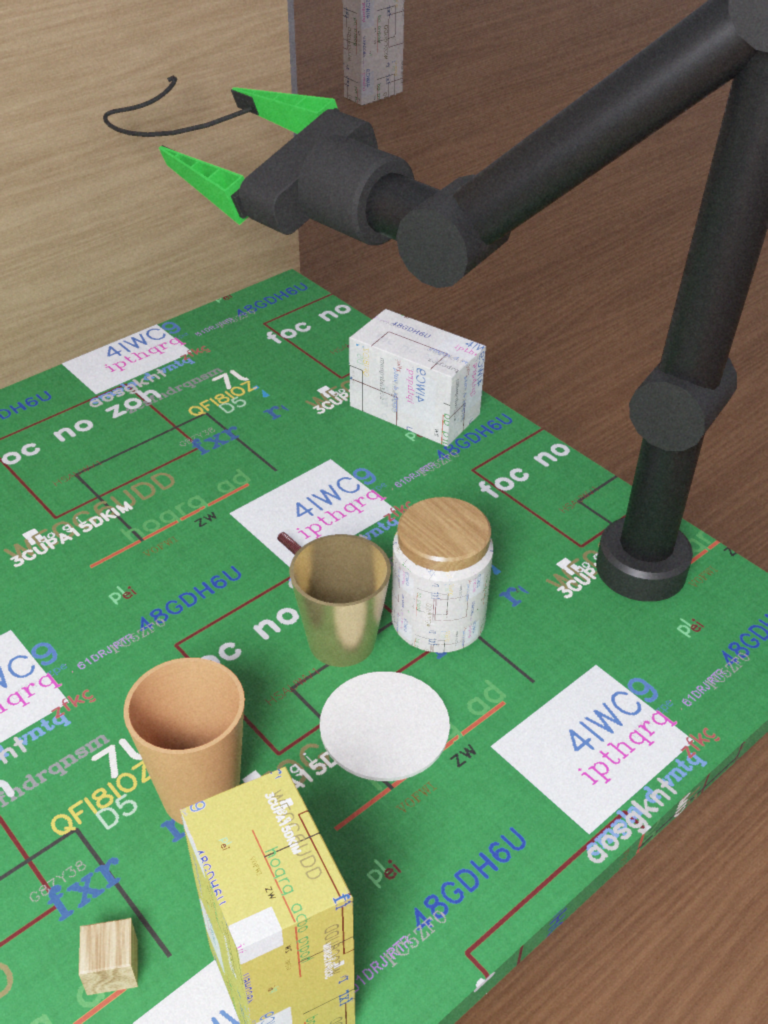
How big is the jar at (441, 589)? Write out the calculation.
True size ≈ 12.4 cm
Opposite edges: (440, 651), (444, 497)
Apparent size = sqrt((444 - 440)^2 + (651 - 497)^2) = 154 px
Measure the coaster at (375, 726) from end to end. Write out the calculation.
True size ≈ 9.7 cm
Opposite edges: (320, 726), (448, 726)
Apparent size = 448 - 320 = 128 px
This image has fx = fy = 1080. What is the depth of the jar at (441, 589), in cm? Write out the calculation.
Depth = focal length * true size / apparent size = 1080 * 12.4 / 154 = 87.0 cm
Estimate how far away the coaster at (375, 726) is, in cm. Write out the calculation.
Depth = focal length * true size / apparent size = 1080 * 9.7 / 128 = 81.8 cm
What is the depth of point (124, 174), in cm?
109.8
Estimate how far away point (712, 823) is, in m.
1.465
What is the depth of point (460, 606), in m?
0.834
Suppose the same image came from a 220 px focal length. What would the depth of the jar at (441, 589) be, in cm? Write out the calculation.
Depth = focal length * true size / apparent size = 220 * 12.4 / 154 = 17.7 cm
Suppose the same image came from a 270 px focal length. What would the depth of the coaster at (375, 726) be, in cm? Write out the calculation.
Depth = focal length * true size / apparent size = 270 * 9.7 / 128 = 20.5 cm
